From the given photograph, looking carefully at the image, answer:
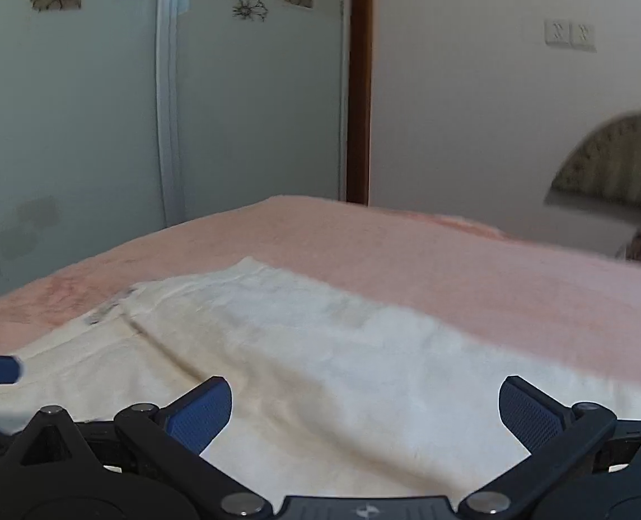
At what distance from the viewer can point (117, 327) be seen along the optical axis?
38.6 centimetres

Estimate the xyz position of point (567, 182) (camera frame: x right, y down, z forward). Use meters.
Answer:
(0.763, -0.258, 1.133)

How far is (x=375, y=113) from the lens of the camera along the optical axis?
60.48 inches

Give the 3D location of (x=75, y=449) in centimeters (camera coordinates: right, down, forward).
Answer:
(-4.8, 3.5, 6.4)

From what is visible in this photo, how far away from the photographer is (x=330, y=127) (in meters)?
1.495

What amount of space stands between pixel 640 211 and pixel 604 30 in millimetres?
595

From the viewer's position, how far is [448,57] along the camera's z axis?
1.300 metres

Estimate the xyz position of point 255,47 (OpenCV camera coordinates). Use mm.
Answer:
(-212, -643, 1148)

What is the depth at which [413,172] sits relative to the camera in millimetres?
1516

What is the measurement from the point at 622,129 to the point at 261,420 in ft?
4.217

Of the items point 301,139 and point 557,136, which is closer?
point 557,136

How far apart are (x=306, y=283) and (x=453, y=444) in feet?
0.955

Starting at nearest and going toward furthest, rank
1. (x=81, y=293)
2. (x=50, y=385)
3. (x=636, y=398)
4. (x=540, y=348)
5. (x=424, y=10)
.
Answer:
(x=636, y=398)
(x=50, y=385)
(x=540, y=348)
(x=81, y=293)
(x=424, y=10)

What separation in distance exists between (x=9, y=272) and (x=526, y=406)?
97.4 centimetres

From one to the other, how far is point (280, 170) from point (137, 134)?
53.7 centimetres

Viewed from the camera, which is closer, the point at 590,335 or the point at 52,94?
the point at 590,335

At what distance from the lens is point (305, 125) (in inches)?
55.07

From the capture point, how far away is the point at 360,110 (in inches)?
60.10

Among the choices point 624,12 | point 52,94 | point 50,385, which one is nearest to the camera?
point 50,385

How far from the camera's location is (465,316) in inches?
15.86

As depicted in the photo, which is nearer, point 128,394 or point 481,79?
point 128,394

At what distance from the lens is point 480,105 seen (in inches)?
50.45

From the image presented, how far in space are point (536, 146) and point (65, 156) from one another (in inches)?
52.49
